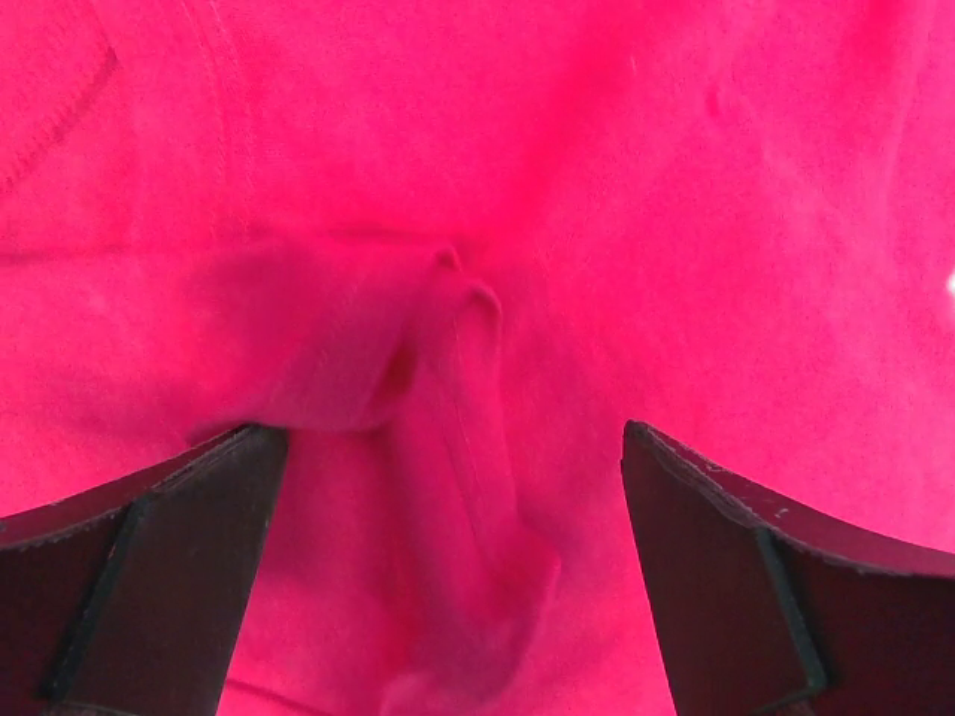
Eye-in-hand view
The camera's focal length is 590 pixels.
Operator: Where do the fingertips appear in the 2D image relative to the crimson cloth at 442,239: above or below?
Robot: Below.
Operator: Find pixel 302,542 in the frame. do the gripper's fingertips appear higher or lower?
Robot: Higher.
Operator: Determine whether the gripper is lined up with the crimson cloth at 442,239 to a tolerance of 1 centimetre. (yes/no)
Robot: No.
